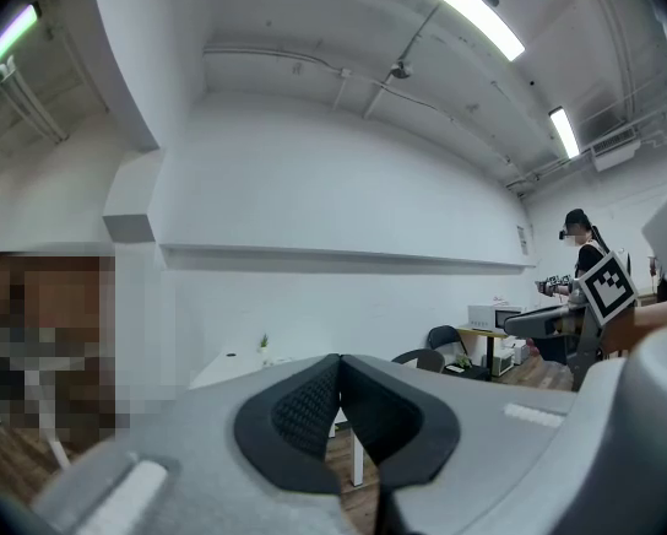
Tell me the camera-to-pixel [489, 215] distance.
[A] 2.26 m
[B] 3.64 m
A
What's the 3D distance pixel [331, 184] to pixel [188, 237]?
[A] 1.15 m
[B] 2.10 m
A
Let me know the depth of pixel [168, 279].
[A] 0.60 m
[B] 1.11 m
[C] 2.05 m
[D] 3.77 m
B
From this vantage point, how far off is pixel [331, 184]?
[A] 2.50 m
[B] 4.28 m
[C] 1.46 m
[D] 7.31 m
C
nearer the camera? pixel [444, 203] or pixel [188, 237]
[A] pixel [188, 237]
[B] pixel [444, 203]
A
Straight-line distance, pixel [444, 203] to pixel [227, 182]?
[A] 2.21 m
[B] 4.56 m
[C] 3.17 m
A
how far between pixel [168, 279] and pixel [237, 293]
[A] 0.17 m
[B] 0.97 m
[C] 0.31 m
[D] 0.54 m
D
